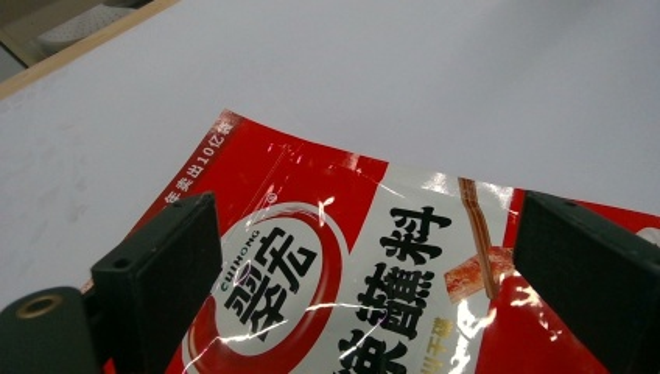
<question>Need to know the nearer one: pixel column 600, row 257 or the packet at column 366, row 273. Use a full sentence.</question>
<answer>Checking pixel column 600, row 257 against the packet at column 366, row 273, the one with less depth is pixel column 600, row 257.</answer>
<question>Where along the depth axis is pixel column 287, row 250, counting from the camera? Use a full sentence.</question>
<answer>Measured from the camera, pixel column 287, row 250 is 15.2 cm away.</answer>
<question>Work out how far pixel column 304, row 175 is from the camera's viewpoint. Tell me briefly.</question>
<answer>Pixel column 304, row 175 sits 17.5 cm from the camera.</answer>
<question>depth of pixel column 305, row 111
Use a full sentence.</question>
<answer>The range from the camera to pixel column 305, row 111 is 21.2 cm.</answer>
<question>Which one is closer to the lens, pixel column 347, row 321 or pixel column 441, row 187, in this image? Use a full sentence.</question>
<answer>Pixel column 347, row 321 and pixel column 441, row 187 differ in depth, and the closer of them is pixel column 347, row 321.</answer>
<question>What distance separates pixel column 480, row 86 from the camera? Tell me briefly.</question>
<answer>The depth of pixel column 480, row 86 is 19.8 cm.</answer>
